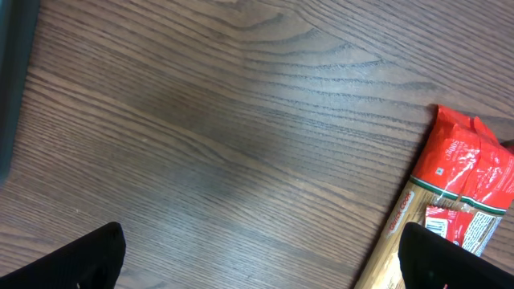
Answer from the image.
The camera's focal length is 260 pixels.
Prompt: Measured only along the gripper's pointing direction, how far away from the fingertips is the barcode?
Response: 9.3 cm

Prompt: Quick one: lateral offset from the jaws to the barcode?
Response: right by 14.9 cm

